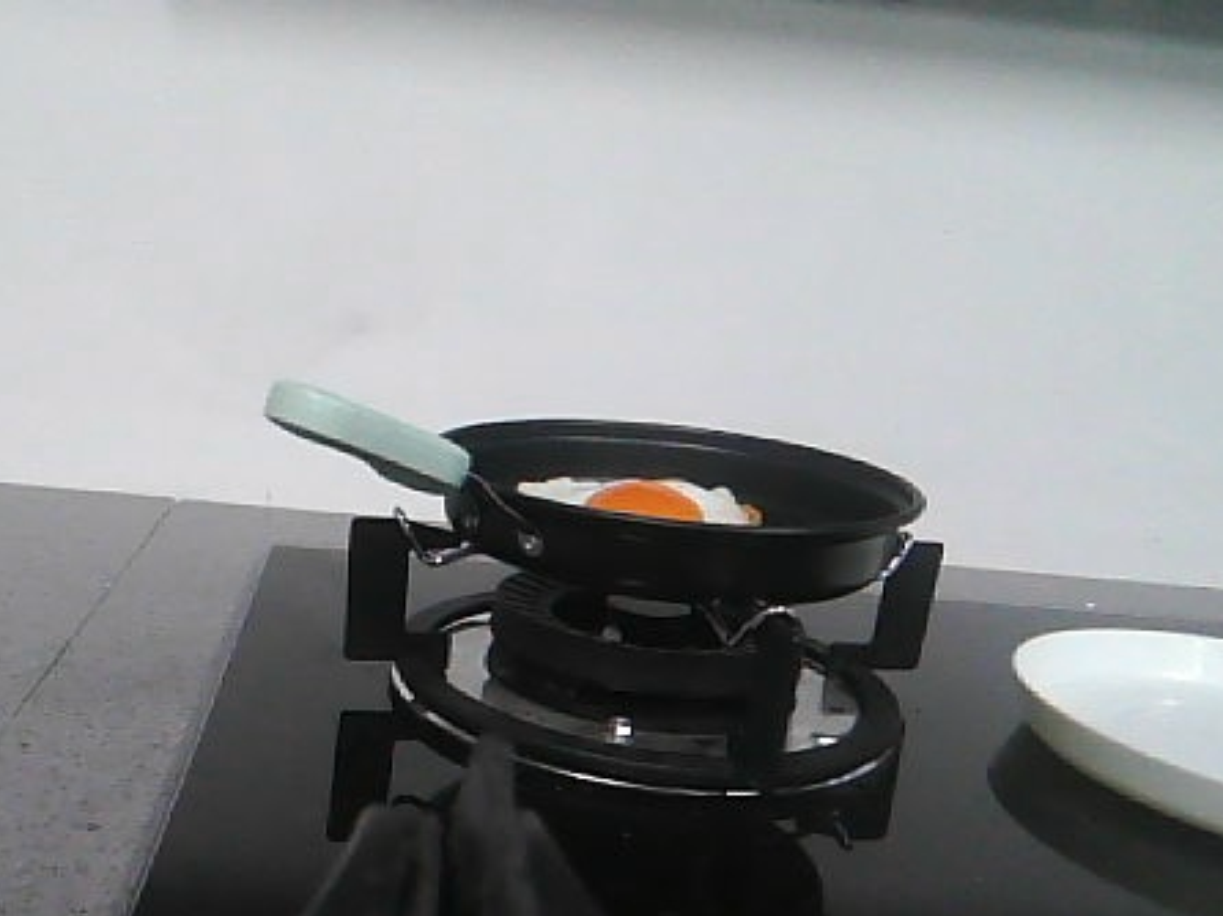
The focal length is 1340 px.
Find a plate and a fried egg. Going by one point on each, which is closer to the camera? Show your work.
Plate: at (1207, 728), depth ≈ 49.3 cm
Fried egg: at (675, 495), depth ≈ 44.4 cm
Depths: 44.4 < 49.3
Answer: fried egg
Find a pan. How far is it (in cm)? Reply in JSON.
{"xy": [829, 541], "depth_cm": 38.4}
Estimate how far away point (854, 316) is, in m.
0.71
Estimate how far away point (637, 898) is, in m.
0.34
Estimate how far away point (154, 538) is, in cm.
64.5
